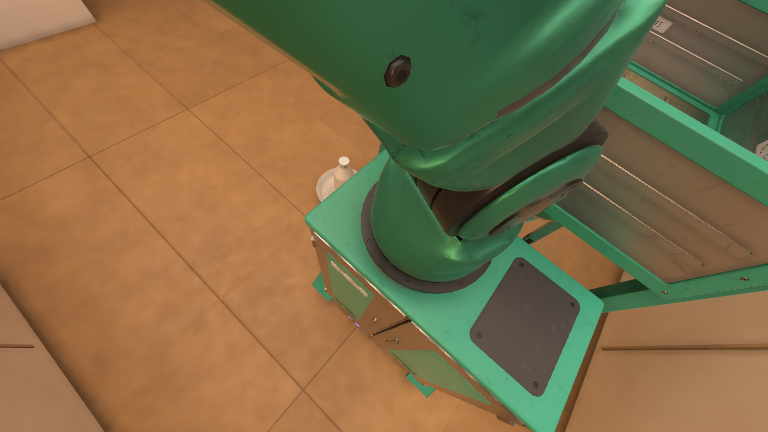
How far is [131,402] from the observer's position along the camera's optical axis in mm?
845

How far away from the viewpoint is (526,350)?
0.339 metres

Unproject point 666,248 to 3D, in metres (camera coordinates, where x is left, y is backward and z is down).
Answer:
(-0.313, -0.299, 0.036)

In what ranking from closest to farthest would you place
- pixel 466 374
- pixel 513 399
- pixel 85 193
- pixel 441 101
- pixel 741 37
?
pixel 441 101
pixel 513 399
pixel 466 374
pixel 741 37
pixel 85 193

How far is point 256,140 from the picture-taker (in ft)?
4.443

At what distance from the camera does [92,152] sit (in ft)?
3.919

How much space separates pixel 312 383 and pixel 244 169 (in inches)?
37.71

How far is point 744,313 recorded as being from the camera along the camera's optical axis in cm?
76.4

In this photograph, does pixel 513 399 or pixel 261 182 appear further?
pixel 261 182

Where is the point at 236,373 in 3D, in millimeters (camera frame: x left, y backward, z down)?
(501, -918, 535)

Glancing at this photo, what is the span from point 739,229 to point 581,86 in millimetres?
314

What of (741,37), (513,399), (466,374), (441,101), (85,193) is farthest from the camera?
(85,193)

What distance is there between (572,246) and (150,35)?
2.605 m

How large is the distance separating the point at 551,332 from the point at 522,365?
0.063 m

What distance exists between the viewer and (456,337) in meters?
0.335

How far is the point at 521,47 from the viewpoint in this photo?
0.199ft

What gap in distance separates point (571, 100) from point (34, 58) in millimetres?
2366

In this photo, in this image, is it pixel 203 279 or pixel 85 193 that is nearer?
pixel 203 279

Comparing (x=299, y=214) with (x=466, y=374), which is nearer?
(x=466, y=374)

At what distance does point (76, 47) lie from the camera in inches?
56.92

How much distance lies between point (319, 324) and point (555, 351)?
857 millimetres

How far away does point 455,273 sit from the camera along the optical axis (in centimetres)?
28.4

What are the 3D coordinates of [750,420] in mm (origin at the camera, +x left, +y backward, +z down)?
(-824, -607, 460)
